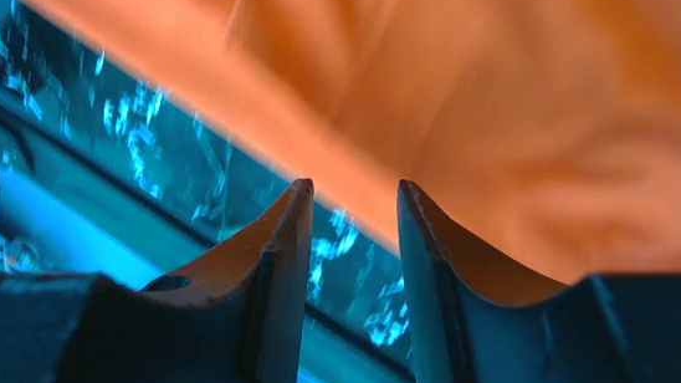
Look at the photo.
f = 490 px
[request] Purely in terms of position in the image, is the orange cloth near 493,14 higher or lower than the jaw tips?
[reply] higher
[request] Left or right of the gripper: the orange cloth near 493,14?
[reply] right
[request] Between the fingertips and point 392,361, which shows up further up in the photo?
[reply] the fingertips
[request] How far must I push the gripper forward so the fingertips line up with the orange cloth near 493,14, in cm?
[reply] 3.8cm
